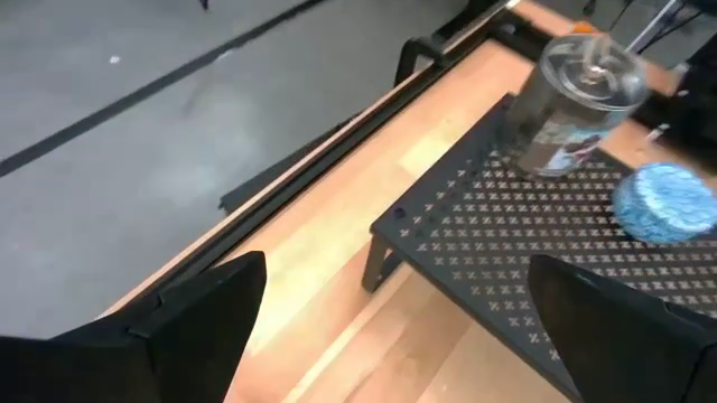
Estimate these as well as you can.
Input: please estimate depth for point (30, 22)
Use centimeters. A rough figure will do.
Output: ~181cm
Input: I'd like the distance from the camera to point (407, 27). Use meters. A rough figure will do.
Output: ~2.14m
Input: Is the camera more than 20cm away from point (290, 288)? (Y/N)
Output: Y
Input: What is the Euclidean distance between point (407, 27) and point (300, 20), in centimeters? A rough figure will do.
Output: ~62cm
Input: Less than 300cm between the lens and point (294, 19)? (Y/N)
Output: Y
